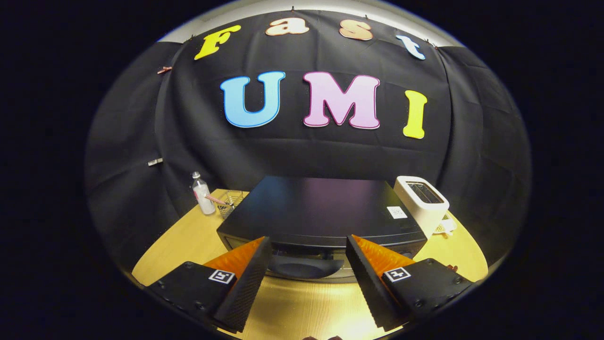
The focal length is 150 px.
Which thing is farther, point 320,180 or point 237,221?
point 320,180

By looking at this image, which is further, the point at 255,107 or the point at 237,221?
the point at 255,107

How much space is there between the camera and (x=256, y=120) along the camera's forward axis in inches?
25.18

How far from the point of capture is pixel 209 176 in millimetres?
712

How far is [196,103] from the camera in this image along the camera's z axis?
0.552m

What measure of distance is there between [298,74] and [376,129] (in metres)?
0.470

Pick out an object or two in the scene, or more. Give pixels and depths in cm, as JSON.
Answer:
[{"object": "dark curved handle", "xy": [302, 267], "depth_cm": 15.7}]

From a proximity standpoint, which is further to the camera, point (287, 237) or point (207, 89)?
point (207, 89)

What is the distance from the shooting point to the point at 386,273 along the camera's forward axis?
2.51 inches

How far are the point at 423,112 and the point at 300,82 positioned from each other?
2.202ft

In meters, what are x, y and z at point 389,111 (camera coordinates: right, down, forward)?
(0.402, -0.362, 0.617)

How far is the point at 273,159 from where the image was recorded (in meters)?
0.712

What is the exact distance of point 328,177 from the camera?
29.38 inches

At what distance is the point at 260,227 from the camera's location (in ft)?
0.651

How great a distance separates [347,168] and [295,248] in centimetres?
61.8

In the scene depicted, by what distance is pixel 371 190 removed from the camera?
298mm

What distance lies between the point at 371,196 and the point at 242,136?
637mm

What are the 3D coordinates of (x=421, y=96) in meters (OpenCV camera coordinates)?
(0.624, -0.499, 0.551)
